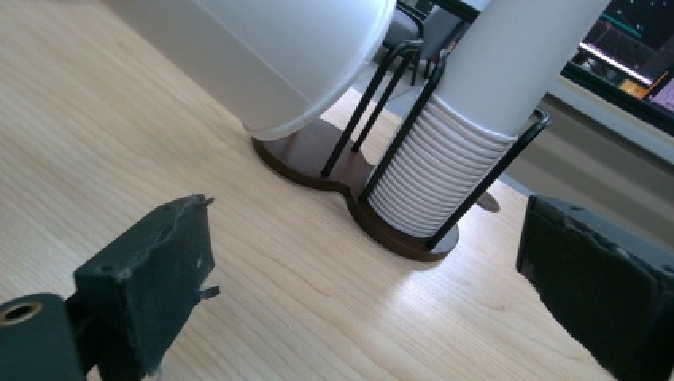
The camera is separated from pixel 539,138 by 138 cm.
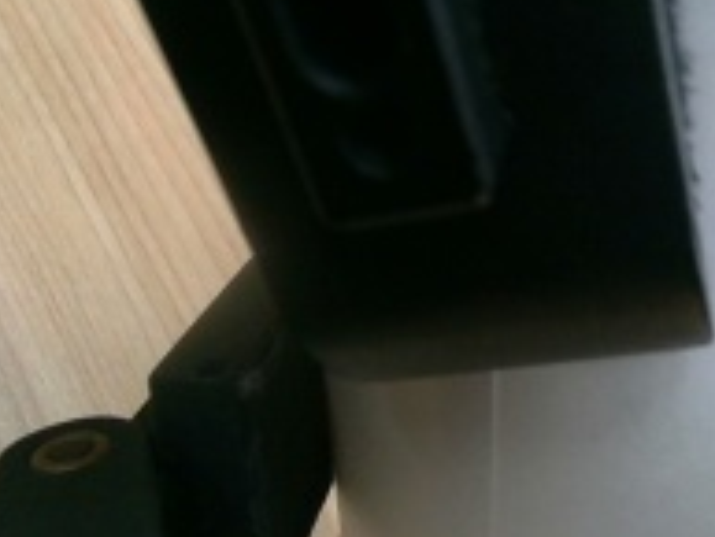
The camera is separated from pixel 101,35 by 21 cm.
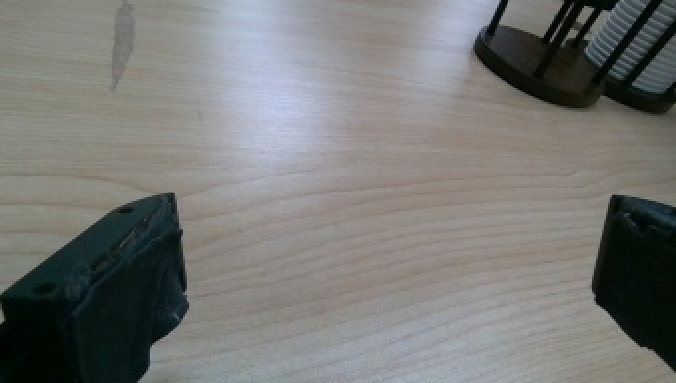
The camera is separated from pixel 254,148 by 19 cm.
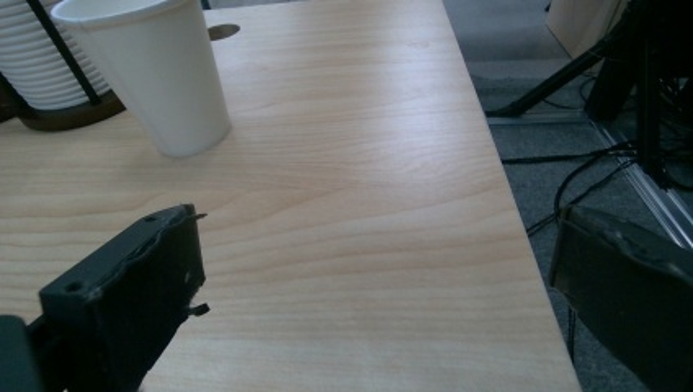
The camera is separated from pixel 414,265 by 16 cm.
